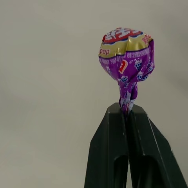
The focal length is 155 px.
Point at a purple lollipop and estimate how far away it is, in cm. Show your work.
Position in the image: (125, 54)
Endpoints: (110, 75), (154, 55)
Span in pixels = √((154 − 110)² + (75 − 55)²) = 48 px
Actual span ≈ 2.5 cm
Depth = focal length × actual span / span in pixels = 155 × 2.5 / 48 = 8.1 cm
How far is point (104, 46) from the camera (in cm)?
8.2
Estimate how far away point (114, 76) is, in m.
0.080
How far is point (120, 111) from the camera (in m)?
0.078
